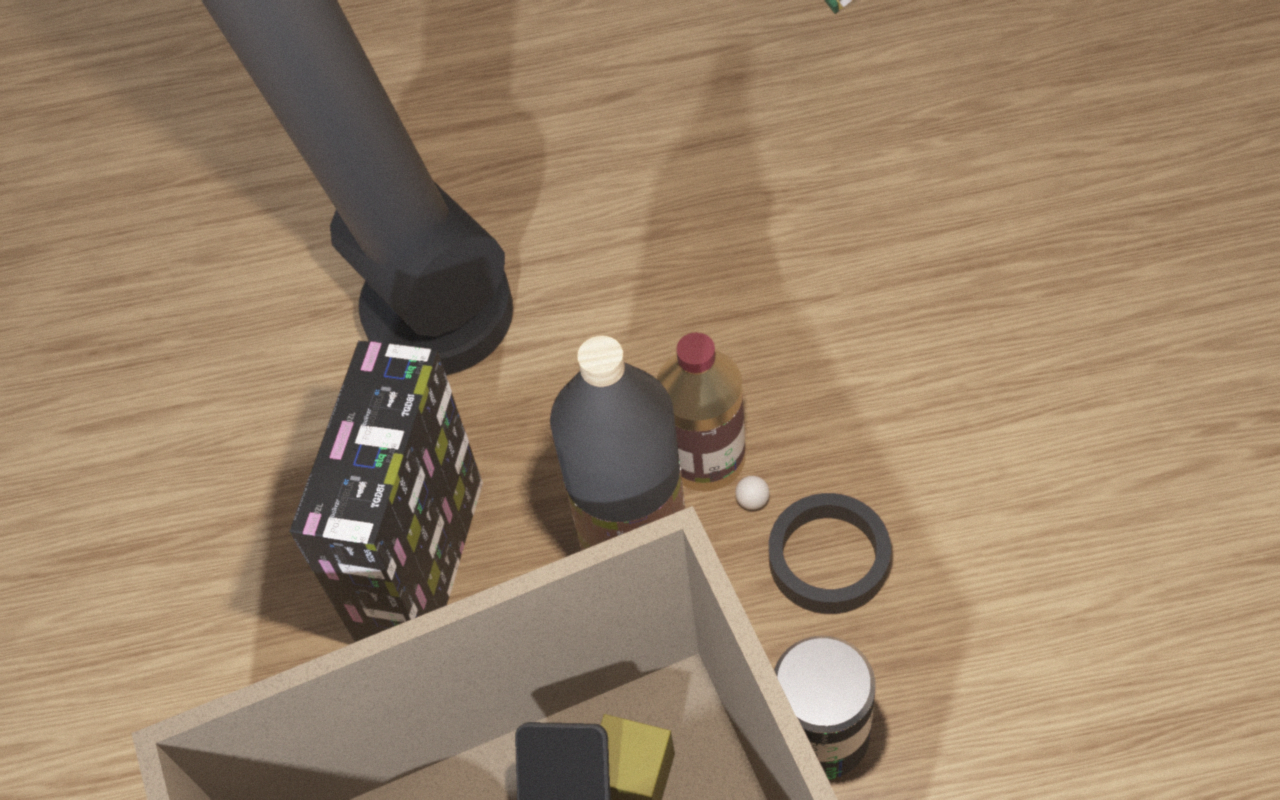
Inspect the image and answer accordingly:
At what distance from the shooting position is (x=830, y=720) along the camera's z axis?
1.102 metres

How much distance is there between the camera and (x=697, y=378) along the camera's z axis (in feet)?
4.000

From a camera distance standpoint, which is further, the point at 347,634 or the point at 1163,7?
the point at 1163,7

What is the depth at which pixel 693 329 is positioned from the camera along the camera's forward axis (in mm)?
1423

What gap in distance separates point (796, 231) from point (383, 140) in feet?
1.462

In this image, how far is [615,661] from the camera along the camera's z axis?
1200mm

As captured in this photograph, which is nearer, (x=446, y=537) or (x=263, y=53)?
(x=263, y=53)

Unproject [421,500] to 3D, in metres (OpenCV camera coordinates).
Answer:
(-0.166, 0.077, 1.190)

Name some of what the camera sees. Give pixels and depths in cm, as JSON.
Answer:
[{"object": "bottle", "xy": [615, 445], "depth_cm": 107.3}]

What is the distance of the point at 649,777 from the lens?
1.147 meters

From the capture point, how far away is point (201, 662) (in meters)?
1.286

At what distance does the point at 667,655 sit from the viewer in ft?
4.036

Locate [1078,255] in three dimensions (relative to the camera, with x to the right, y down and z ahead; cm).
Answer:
(40.2, -13.2, 143.1)

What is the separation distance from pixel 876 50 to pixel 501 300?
1.585ft

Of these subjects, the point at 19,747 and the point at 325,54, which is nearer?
the point at 325,54

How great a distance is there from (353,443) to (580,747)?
0.902 ft

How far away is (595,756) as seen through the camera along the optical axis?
1121 mm

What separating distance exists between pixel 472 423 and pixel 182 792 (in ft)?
1.483
